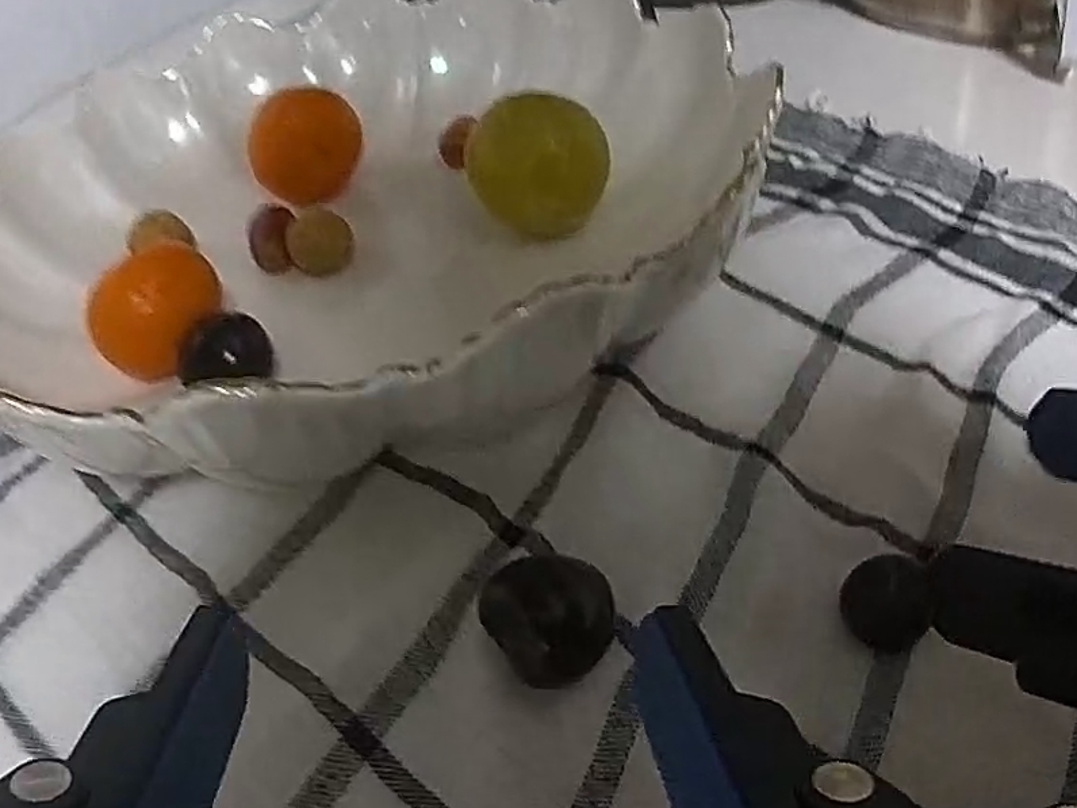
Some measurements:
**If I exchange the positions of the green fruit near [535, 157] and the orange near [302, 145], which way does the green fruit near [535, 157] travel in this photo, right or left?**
left

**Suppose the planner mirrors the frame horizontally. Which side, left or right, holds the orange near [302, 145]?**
right

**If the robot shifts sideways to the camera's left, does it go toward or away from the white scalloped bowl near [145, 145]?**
toward

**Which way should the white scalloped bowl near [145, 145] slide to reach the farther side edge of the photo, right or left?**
right

